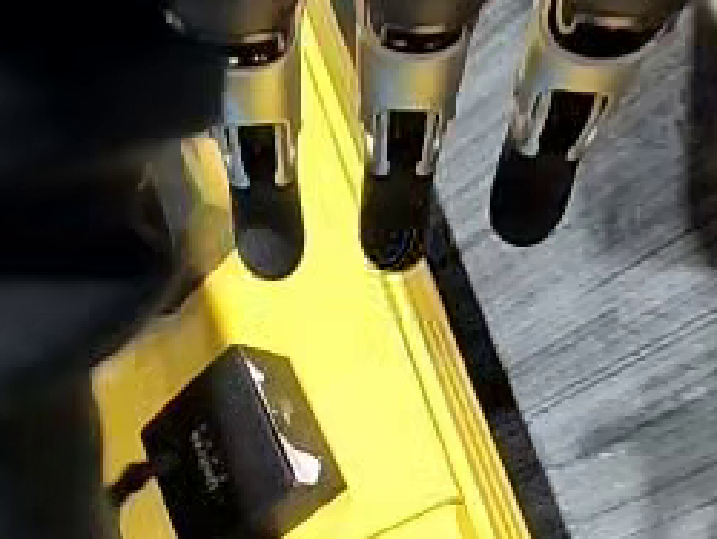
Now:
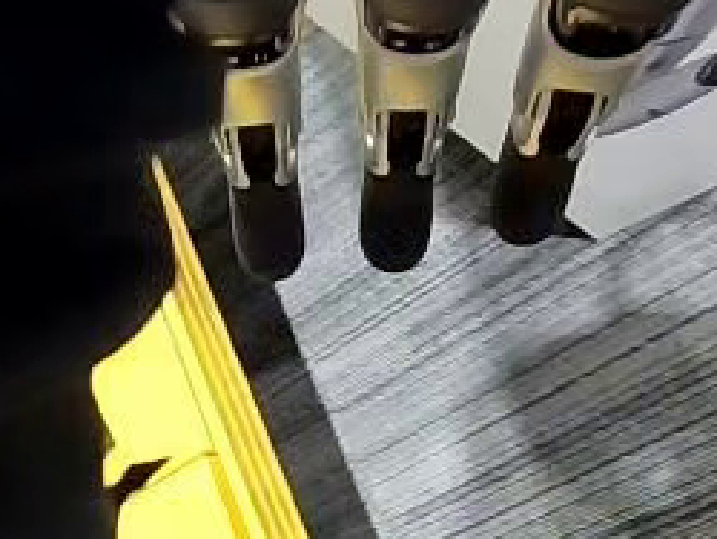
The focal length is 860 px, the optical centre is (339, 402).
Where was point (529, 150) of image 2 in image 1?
on the gripper
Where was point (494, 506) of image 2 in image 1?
out of view
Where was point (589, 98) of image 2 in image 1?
on the gripper
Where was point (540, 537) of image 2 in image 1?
out of view
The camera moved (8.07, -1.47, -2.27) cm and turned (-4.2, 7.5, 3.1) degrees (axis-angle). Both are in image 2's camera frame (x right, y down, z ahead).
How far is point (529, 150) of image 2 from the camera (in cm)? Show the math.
Same point in image 1: it moves with the camera, so can't triangulate
Estimated depth: about 14.0 cm
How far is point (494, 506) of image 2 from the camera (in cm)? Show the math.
Same point in image 1: out of view, so can't triangulate
Estimated depth: about 61.3 cm
